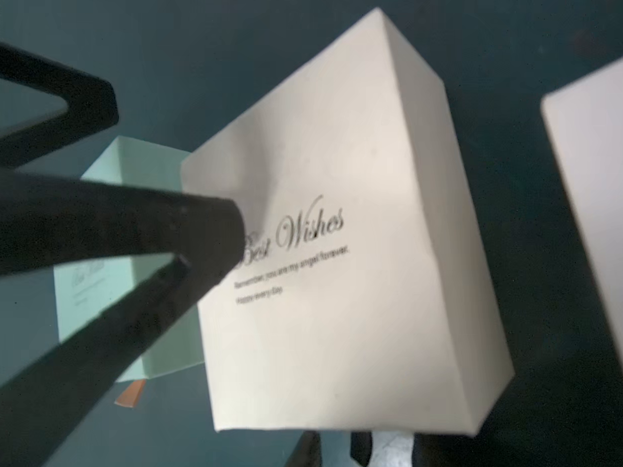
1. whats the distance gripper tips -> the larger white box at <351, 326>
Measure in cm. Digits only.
4.3
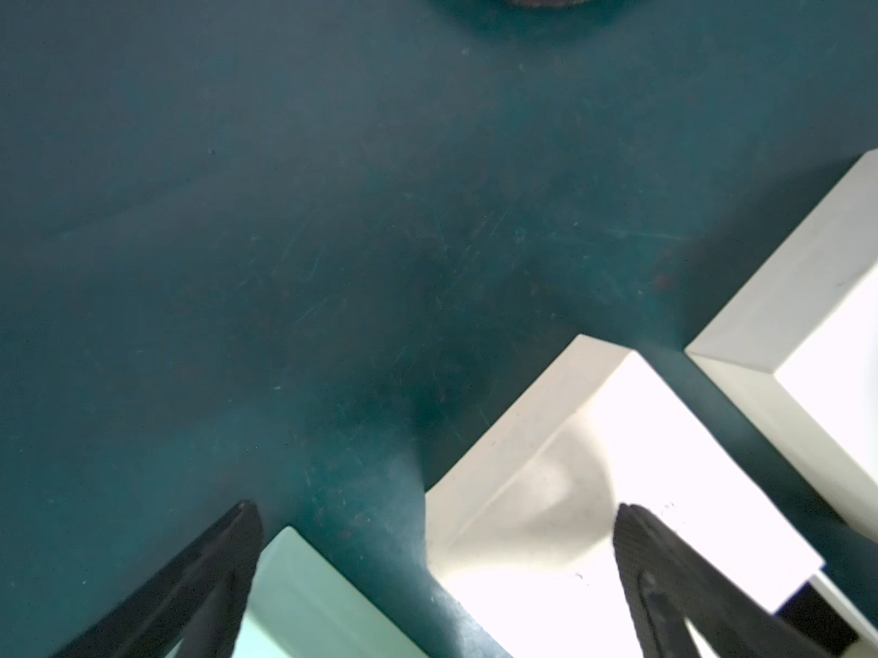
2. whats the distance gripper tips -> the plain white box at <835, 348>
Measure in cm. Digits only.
11.1
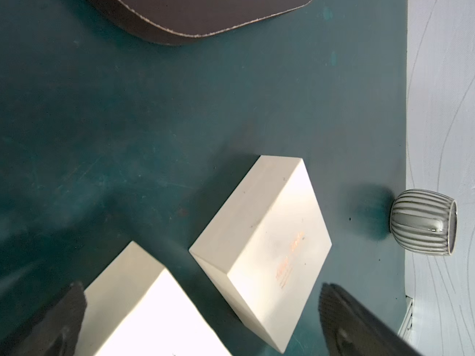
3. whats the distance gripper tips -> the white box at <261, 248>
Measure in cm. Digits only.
6.0
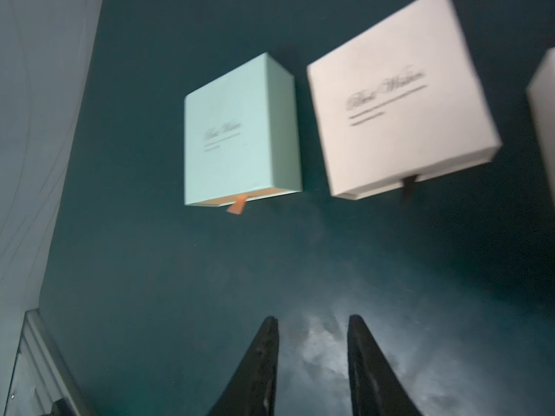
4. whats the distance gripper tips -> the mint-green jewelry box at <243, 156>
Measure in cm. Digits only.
12.3
